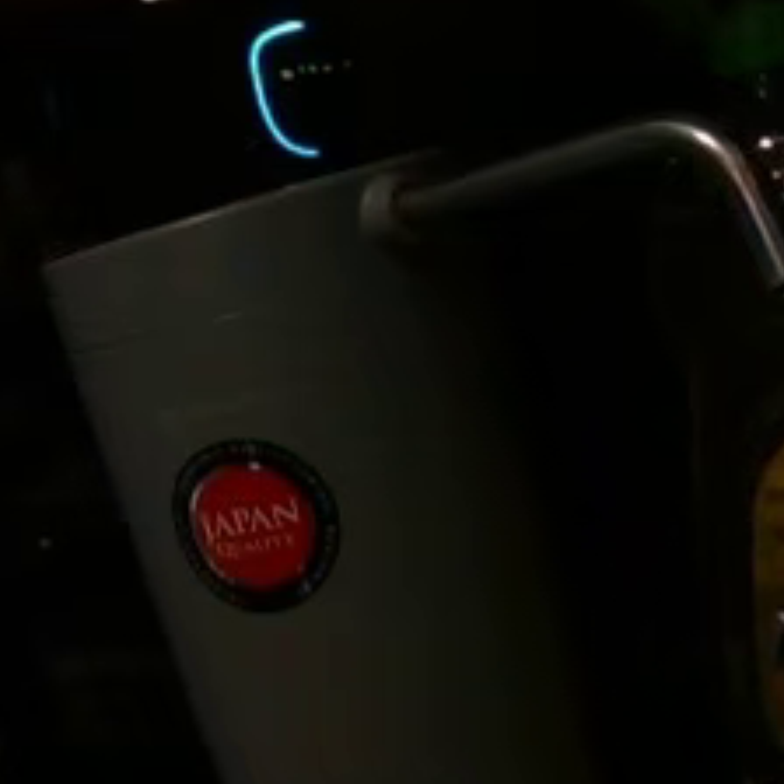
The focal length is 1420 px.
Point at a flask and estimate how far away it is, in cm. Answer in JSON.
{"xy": [351, 610], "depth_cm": 36.2}
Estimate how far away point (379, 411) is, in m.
0.354
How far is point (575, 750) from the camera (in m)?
0.396
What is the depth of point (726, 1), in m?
0.363
